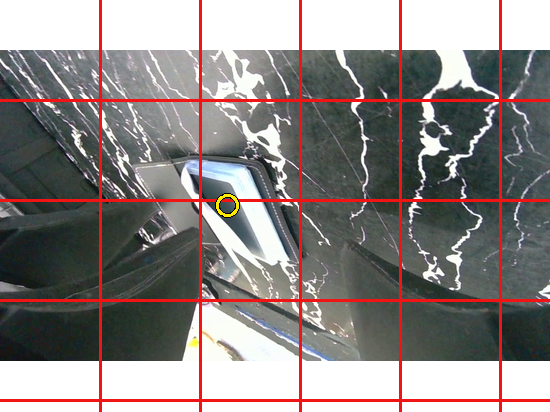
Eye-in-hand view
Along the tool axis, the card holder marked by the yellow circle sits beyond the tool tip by 0.06 m.
